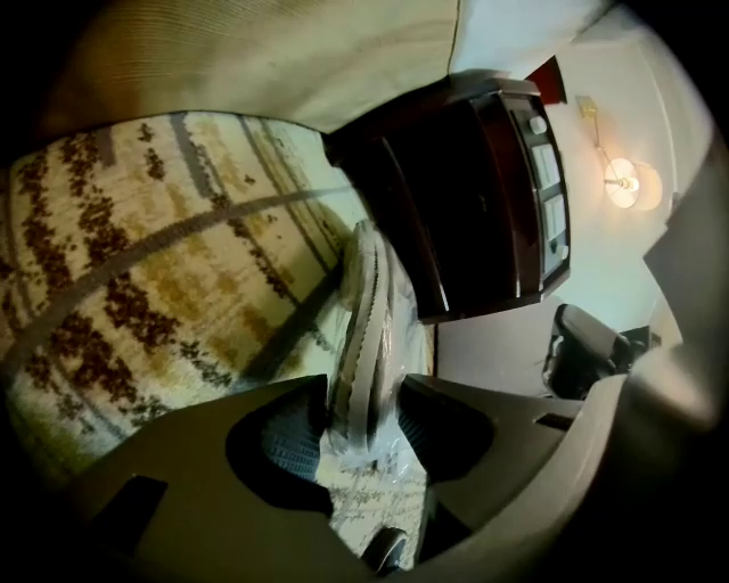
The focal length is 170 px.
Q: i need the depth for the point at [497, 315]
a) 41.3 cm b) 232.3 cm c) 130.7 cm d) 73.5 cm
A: d) 73.5 cm
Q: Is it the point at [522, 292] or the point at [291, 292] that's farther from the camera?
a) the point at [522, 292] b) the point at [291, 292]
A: a) the point at [522, 292]
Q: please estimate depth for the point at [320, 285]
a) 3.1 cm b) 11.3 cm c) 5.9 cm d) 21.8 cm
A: d) 21.8 cm
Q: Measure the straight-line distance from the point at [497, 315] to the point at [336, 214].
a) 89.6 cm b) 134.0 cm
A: a) 89.6 cm
